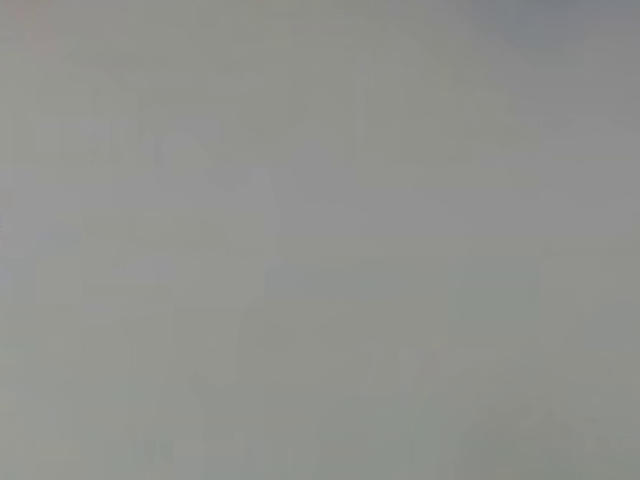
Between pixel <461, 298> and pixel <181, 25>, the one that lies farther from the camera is pixel <181, 25>.
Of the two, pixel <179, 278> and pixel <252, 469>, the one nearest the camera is pixel <252, 469>.
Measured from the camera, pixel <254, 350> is 12 inches away.
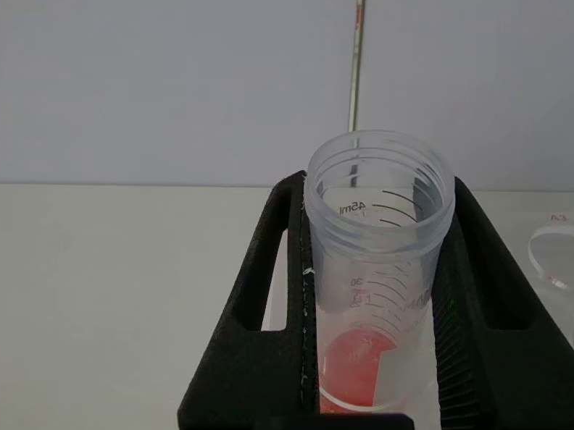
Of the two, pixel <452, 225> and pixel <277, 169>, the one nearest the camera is pixel <452, 225>.
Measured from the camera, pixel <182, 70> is 10 inches away.
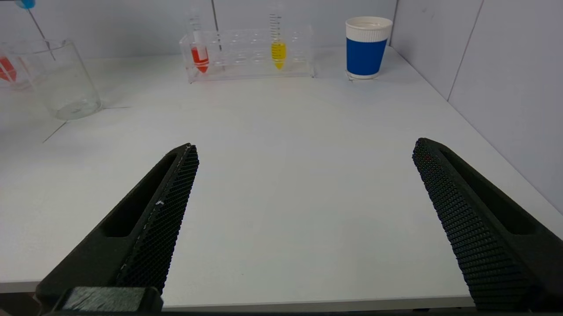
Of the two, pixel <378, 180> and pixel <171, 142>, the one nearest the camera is pixel <378, 180>.
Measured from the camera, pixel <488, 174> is 12 inches away.
